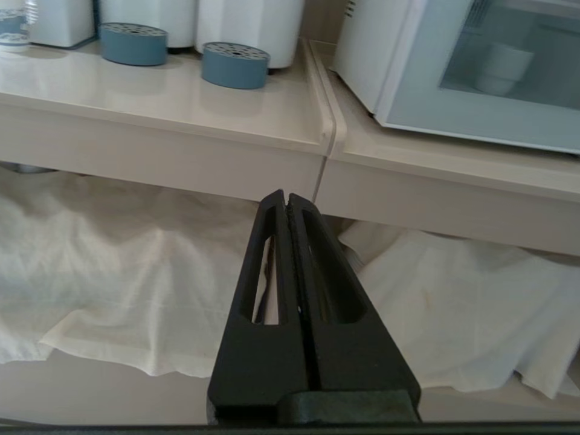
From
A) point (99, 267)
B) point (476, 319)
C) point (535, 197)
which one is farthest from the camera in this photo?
point (476, 319)

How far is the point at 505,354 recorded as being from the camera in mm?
866

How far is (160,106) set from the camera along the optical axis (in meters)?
0.536

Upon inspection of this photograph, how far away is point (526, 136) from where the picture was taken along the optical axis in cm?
64.9

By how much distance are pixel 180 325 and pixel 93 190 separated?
342 millimetres

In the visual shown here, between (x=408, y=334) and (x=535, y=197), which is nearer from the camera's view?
(x=535, y=197)

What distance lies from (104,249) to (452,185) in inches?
24.47

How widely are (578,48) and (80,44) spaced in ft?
2.698

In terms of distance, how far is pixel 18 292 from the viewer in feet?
2.514

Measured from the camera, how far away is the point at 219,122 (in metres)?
0.530

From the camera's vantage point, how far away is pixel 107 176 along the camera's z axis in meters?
0.556

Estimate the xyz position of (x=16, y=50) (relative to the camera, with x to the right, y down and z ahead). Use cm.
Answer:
(-46.0, -28.2, 62.7)

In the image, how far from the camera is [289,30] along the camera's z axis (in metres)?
0.762

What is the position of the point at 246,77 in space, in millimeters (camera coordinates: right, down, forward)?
(-74, -237, 667)

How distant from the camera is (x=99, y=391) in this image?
0.849 meters

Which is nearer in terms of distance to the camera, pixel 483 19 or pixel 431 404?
pixel 483 19

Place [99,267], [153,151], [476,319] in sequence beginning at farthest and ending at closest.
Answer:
[476,319] → [99,267] → [153,151]

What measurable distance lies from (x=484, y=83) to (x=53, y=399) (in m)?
1.069

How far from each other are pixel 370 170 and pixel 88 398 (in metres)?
0.809

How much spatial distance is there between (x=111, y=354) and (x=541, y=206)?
786mm

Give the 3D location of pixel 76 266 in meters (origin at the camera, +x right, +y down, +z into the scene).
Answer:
(-0.428, 0.098, 0.757)

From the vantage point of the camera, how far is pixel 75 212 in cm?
74.2

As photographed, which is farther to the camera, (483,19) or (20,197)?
(20,197)
